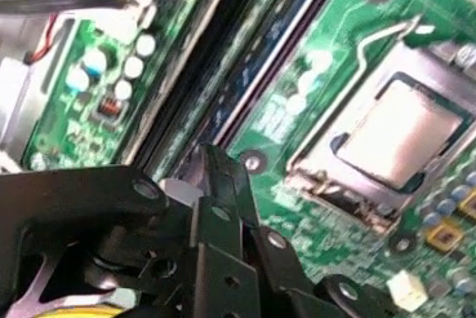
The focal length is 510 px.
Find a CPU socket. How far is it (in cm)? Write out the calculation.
Position in the image: (417, 111)
Edges: (328, 202), (455, 67)
Apparent size = sqrt((455 - 328)^2 + (202 - 67)^2) = 185 px
Physical size ≈ 6.5 cm
Depth = focal length * physical size / apparent size = 510 * 6.5 / 185 = 17.9 cm
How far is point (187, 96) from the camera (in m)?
0.182
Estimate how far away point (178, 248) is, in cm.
11.8
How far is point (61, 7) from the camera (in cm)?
13.3
